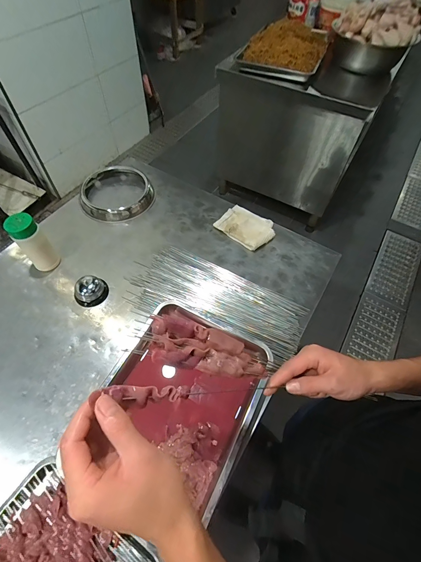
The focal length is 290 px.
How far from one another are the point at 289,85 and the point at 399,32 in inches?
23.53

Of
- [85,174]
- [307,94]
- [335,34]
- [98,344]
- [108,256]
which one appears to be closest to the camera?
[98,344]

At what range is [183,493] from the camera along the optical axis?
0.233 meters

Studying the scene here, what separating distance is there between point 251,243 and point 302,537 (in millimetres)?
631

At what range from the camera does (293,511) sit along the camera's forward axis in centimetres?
36.8

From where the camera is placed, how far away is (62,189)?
196.2 cm

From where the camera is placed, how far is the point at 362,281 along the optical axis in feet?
5.699

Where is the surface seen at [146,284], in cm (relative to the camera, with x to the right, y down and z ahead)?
(-16.6, 0.8, 74.1)

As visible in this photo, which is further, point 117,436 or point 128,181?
point 128,181

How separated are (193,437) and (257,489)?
2.564ft

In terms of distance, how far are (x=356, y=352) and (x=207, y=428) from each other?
1200 millimetres

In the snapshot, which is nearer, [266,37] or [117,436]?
[117,436]

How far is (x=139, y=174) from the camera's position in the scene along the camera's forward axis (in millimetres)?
945

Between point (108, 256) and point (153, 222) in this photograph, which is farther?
point (153, 222)

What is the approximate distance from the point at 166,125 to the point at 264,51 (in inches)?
53.58

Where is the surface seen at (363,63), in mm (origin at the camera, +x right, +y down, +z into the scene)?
(759, -1079, 1429)

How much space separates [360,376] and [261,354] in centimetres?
28.7

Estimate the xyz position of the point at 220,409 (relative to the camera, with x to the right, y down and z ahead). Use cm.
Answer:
(2.1, 26.1, 58.7)

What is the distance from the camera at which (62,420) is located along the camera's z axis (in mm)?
576

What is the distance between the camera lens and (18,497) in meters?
0.480

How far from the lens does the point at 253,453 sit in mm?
1161

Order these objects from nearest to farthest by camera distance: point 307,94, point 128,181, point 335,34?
point 128,181 < point 307,94 < point 335,34

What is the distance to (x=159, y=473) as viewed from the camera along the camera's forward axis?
0.759 feet
